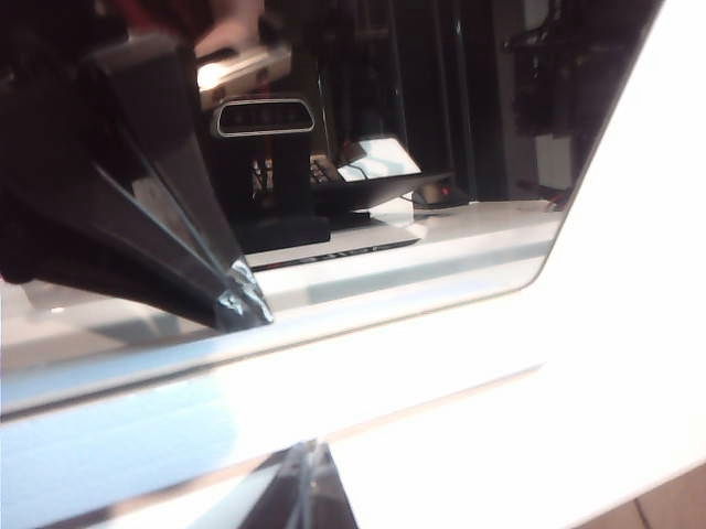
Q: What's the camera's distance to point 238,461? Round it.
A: ~10 cm
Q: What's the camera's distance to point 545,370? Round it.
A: ~13 cm
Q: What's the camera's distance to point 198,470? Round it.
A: ~9 cm
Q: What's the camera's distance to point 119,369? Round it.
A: ~10 cm
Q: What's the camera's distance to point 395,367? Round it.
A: ~12 cm
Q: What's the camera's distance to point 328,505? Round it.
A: ~8 cm
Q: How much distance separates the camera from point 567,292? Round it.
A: ~14 cm
